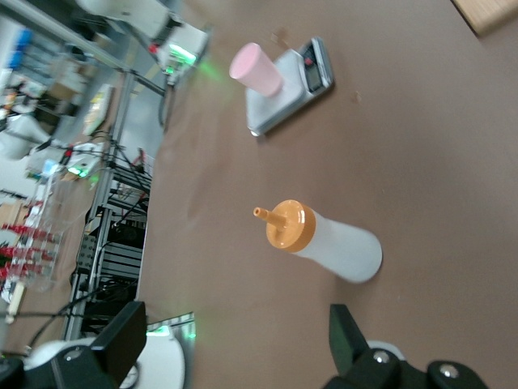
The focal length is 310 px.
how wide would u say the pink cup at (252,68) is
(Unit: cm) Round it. 6 centimetres
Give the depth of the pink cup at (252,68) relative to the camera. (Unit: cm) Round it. 57 centimetres
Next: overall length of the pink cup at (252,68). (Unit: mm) 105 millimetres
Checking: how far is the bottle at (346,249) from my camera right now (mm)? 368 millimetres
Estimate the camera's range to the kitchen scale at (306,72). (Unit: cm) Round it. 61 centimetres
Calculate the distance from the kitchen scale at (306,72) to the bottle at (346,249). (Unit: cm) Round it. 39 centimetres
